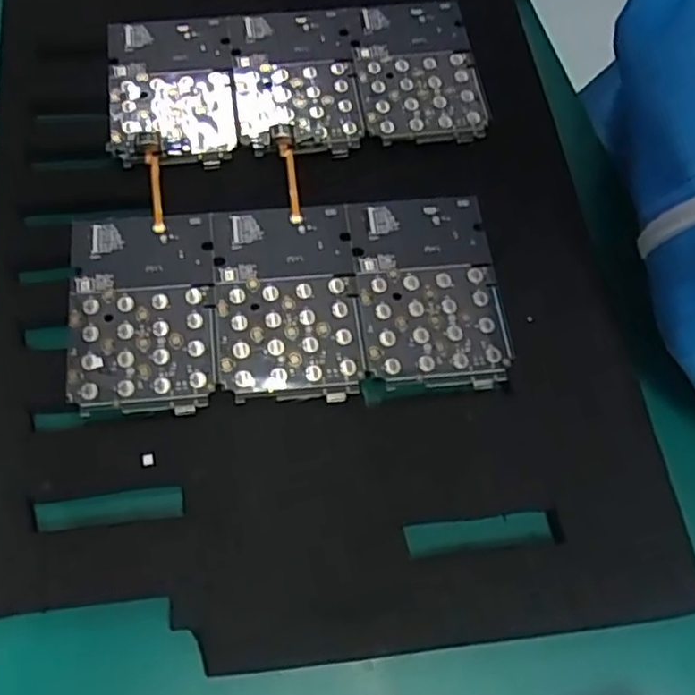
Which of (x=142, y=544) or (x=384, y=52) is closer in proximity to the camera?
(x=142, y=544)

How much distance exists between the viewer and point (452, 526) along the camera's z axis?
9.92 inches

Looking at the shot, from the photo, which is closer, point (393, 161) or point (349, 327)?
point (349, 327)

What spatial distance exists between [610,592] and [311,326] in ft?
0.45

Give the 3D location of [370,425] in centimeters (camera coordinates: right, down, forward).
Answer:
(0.8, 2.8, 26.0)

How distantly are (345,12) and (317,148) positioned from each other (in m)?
0.08

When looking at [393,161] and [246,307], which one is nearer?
[246,307]

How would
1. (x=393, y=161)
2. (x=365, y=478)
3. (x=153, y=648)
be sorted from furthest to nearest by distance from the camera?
1. (x=393, y=161)
2. (x=365, y=478)
3. (x=153, y=648)

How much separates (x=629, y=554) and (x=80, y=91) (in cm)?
29.0

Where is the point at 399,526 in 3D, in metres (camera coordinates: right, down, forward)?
(0.017, 0.062, 0.250)

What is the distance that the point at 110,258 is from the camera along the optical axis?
10.33 inches

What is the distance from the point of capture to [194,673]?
0.754 ft

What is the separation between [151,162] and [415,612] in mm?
199

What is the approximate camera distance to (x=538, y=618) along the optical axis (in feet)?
0.80

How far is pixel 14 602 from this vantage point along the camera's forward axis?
22.4 cm

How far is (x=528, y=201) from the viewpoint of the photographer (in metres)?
0.31

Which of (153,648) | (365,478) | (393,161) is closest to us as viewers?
(153,648)

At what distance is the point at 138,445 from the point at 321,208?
11.8 cm

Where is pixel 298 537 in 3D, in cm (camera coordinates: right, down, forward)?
(-1.8, 6.6, 24.6)

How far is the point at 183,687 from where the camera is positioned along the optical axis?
22.9 cm

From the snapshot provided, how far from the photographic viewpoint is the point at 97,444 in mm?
241

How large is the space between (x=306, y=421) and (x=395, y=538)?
51 millimetres

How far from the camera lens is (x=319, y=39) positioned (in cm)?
30.6
